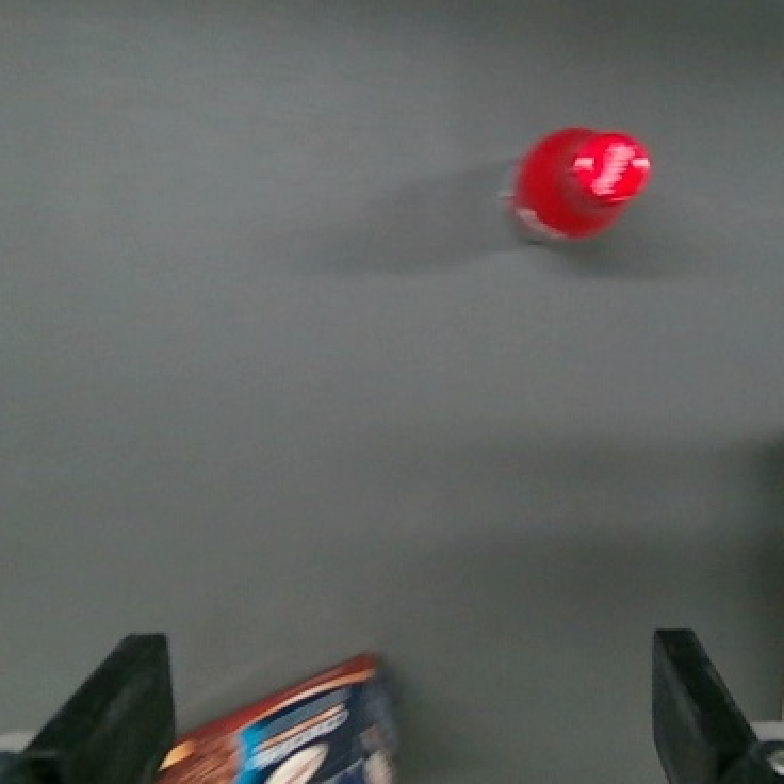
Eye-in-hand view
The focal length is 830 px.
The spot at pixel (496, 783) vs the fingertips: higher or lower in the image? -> lower
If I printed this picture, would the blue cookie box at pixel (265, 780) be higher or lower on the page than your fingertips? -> lower
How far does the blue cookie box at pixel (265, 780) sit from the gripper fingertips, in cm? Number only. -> 33.7
